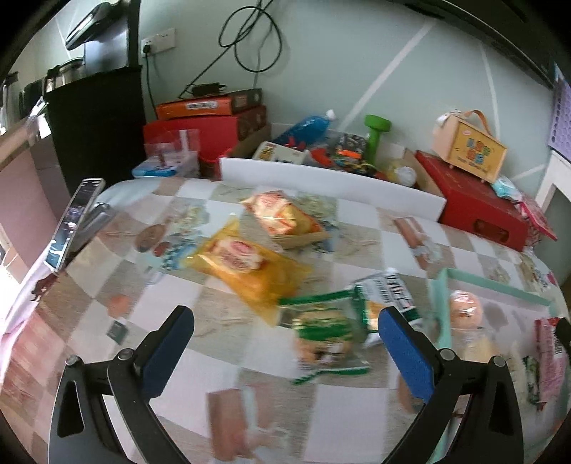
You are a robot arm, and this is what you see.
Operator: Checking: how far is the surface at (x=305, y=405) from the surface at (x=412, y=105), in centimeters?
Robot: 68.5 cm
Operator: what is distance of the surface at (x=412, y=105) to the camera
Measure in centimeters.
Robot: 44.0 cm
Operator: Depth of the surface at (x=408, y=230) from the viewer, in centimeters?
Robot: 28.1 cm
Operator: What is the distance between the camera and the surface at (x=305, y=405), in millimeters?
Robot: 134 mm
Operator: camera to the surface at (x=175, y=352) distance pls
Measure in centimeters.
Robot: 8.0 cm
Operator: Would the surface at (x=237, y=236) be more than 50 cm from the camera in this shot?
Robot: No
